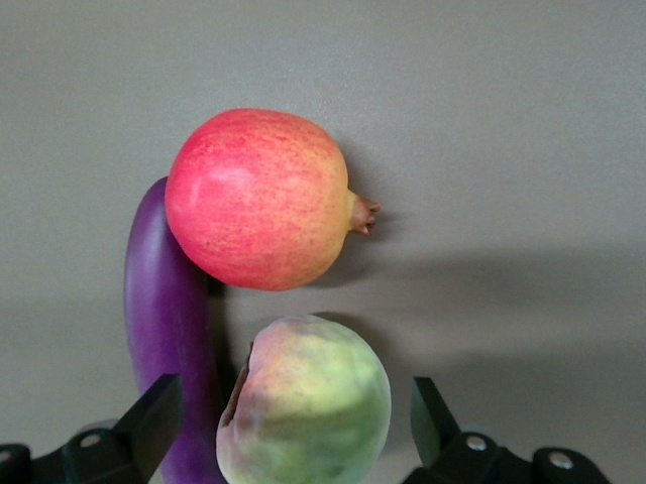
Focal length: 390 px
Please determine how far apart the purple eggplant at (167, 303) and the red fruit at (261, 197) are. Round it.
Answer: 8 cm
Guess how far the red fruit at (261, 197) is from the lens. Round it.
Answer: 14 cm
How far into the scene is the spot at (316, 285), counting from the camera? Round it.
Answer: 21 cm
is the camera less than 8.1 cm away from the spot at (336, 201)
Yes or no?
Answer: no
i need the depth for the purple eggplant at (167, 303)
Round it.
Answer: 18 cm
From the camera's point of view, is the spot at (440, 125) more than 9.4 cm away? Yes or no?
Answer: yes
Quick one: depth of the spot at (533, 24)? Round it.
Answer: 18 cm
